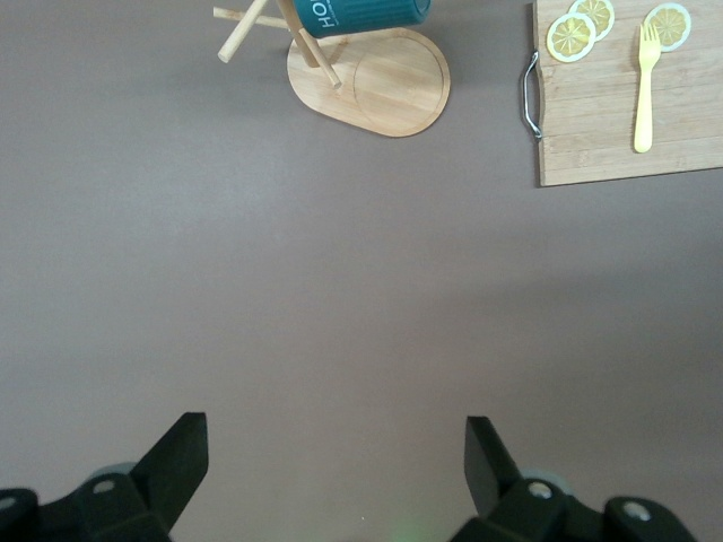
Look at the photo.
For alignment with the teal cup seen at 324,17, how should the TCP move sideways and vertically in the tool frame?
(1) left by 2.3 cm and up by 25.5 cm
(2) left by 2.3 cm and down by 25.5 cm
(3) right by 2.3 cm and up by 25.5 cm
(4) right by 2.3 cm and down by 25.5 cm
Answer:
1
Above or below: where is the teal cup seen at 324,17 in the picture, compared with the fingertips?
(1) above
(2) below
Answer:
1
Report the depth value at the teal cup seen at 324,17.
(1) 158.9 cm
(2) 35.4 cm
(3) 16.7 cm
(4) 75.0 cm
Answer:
2
